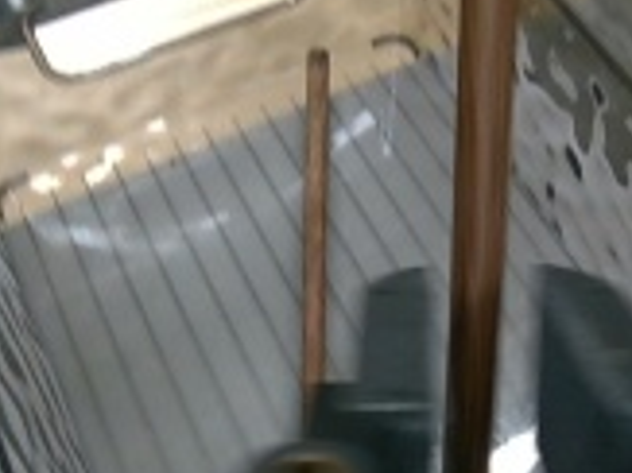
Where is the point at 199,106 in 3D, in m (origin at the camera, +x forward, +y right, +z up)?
(0.285, -0.037, 0.042)

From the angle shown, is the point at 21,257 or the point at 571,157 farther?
the point at 21,257

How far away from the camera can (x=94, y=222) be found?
0.864ft

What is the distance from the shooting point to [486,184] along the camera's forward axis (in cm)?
8.6

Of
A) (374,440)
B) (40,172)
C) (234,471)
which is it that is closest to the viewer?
(374,440)

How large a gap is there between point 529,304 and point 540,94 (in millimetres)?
60

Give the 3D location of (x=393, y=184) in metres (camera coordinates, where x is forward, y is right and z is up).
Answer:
(0.263, 0.025, 0.016)

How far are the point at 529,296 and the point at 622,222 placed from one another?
0.131ft

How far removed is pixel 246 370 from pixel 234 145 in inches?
3.10

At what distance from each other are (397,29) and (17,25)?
4.69 inches

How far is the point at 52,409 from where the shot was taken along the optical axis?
0.220 m

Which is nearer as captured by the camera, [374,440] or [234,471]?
[374,440]

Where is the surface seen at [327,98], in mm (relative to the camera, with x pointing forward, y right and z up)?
(278, 5, 44)

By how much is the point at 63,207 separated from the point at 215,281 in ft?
0.180

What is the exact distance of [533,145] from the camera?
9.50 inches

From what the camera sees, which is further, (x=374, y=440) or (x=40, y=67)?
(x=40, y=67)

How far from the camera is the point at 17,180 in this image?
27.4 centimetres

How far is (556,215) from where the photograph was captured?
242 mm

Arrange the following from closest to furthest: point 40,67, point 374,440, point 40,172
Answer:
point 374,440
point 40,67
point 40,172

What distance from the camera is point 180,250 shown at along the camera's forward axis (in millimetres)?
256

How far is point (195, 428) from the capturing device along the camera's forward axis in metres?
0.226

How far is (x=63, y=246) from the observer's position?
260 mm

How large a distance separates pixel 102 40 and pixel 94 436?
4.35 inches
